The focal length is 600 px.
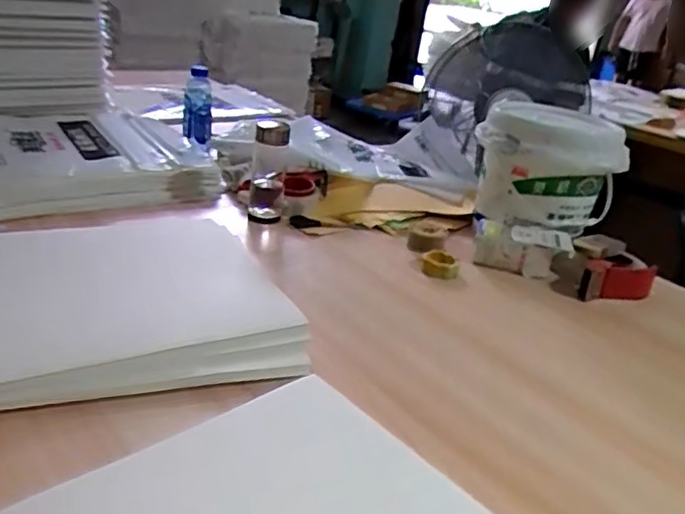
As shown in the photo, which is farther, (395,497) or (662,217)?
(662,217)

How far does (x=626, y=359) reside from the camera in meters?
0.84

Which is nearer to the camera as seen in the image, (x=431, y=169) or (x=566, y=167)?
(x=566, y=167)

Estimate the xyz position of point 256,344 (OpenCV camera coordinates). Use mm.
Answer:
(-107, 108, 743)

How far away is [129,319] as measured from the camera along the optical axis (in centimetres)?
103.8

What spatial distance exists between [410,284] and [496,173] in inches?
12.15

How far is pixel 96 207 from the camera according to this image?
1.10m

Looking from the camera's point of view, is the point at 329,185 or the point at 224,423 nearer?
the point at 224,423

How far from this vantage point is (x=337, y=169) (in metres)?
1.32

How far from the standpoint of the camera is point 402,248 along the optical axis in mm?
1141

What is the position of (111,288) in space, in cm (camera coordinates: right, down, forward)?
(-39.8, 5.4, 101.8)

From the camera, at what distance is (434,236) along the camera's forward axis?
1.15m

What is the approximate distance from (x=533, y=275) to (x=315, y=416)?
0.60 m

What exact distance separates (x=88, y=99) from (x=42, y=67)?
129 millimetres

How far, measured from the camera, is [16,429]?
1.964 feet

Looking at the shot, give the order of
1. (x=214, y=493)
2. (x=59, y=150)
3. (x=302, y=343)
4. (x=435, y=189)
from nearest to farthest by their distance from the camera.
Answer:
(x=214, y=493) < (x=302, y=343) < (x=59, y=150) < (x=435, y=189)

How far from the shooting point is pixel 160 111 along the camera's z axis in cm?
169.4

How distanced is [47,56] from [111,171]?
0.45 metres

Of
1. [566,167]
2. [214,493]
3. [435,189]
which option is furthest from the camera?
[435,189]

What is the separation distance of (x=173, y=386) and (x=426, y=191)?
0.85 metres

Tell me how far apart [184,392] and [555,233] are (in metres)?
0.74

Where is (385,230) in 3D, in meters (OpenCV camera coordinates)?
(0.086, -0.053, 1.199)

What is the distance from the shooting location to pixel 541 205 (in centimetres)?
112.7
